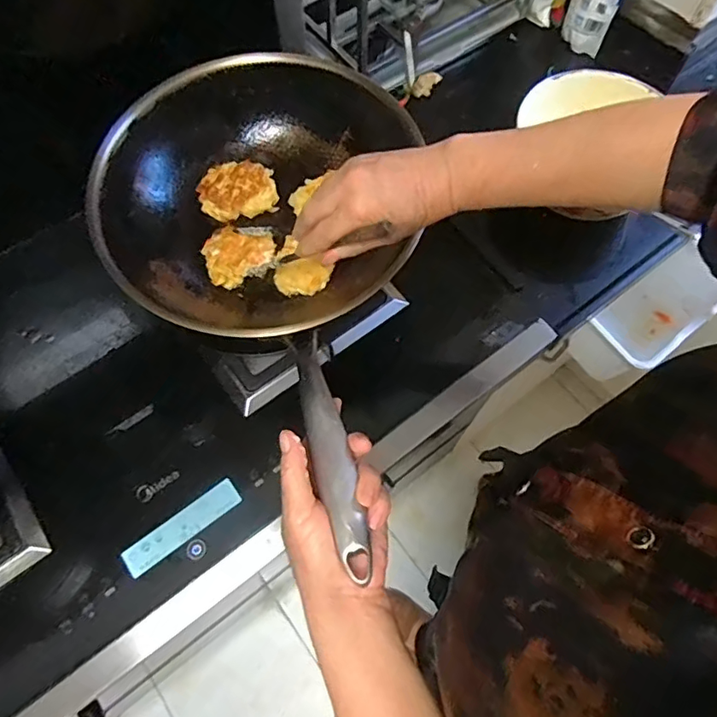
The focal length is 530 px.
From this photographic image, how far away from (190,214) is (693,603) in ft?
1.899

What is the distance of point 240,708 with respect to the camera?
1120 millimetres

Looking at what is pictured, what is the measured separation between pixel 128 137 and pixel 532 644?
22.70 inches

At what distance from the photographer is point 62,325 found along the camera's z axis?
63.9 centimetres

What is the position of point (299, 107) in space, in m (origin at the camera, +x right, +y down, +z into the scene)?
(-0.067, -0.286, 0.600)

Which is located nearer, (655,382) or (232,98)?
(655,382)

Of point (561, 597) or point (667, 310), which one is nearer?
point (561, 597)

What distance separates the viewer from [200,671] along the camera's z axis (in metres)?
1.120

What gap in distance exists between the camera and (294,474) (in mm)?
374

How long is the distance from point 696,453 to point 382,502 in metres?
0.198

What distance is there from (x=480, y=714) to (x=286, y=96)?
0.593 m

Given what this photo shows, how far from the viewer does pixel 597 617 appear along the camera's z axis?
251mm

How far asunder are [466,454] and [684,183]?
41.16 inches

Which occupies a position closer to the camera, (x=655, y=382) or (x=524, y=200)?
(x=655, y=382)

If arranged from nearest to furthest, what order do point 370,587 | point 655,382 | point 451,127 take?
point 655,382, point 370,587, point 451,127

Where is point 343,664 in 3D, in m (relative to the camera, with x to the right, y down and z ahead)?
(-0.010, 0.198, 0.349)

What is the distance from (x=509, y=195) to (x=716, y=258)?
145 millimetres

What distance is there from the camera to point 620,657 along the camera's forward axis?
9.19 inches

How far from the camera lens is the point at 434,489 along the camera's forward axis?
1.290m

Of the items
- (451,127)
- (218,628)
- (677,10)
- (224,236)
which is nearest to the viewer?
(224,236)

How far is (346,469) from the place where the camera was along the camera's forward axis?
0.392 m

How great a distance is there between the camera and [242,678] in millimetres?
1131

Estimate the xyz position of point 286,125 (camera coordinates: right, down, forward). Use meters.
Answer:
(-0.083, -0.270, 0.611)
